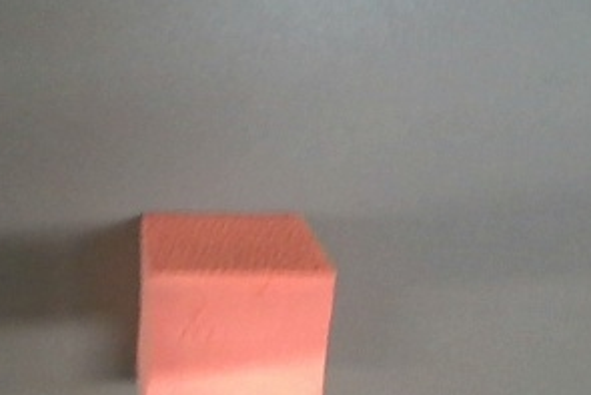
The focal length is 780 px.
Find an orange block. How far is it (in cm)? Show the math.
Pixel: (235, 285)
Opposite edges: (139, 332), (327, 332)
Span in the image = 327 - 139 = 188 px
True span: about 5.8 cm
Depth = focal length * true span / span in the image = 780 * 5.8 / 188 = 24.1 cm
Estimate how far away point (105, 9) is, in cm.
26.2
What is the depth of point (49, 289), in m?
0.292
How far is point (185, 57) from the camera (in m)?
0.269
